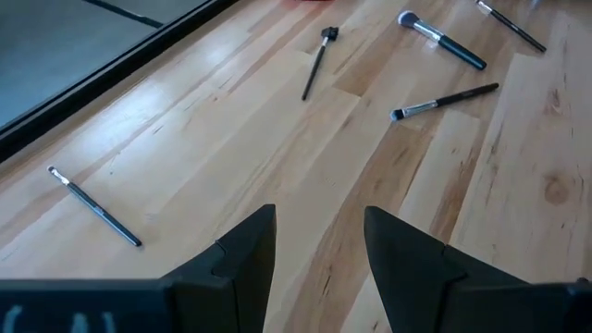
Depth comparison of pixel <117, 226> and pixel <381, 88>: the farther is pixel <381, 88>.
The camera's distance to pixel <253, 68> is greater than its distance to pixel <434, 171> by 4.0 in.
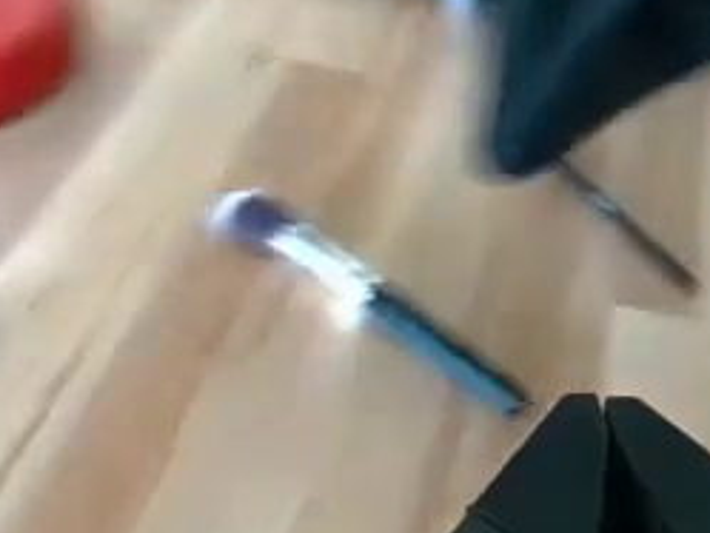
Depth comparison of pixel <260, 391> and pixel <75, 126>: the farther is pixel <75, 126>.
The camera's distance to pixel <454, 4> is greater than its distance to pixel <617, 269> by 5.3 in.
